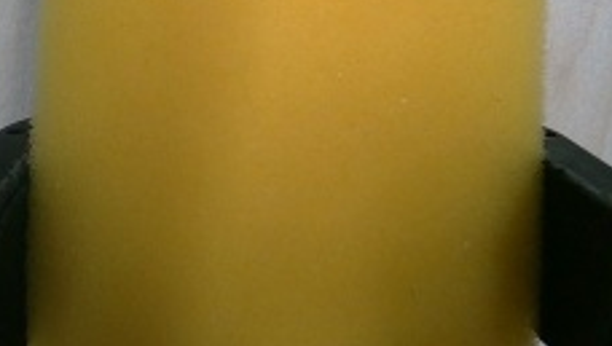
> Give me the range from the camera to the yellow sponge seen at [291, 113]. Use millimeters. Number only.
69
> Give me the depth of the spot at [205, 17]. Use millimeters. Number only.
66
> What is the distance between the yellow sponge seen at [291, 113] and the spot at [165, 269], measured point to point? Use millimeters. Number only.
24
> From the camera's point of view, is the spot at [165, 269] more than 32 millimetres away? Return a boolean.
true
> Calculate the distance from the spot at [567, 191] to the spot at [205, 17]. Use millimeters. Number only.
52
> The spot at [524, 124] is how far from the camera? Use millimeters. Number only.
80
